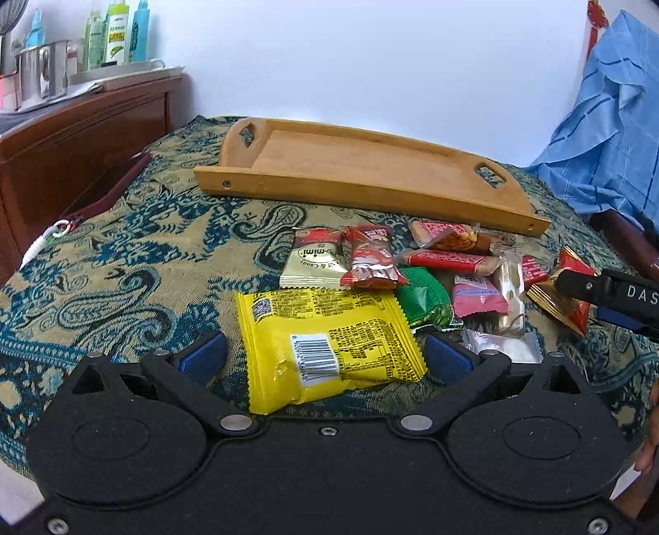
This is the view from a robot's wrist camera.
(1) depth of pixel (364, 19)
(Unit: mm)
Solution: 518 mm or so.
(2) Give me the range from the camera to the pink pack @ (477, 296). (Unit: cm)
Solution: Roughly 17.5 cm from the viewpoint.
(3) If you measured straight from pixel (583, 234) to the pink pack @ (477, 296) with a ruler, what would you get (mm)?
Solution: That's roughly 381 mm.
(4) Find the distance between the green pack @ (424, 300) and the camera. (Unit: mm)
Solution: It's 166 mm away.
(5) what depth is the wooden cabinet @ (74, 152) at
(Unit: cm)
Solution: Approximately 26.0 cm.
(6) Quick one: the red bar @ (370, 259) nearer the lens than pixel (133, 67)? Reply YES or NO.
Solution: YES.
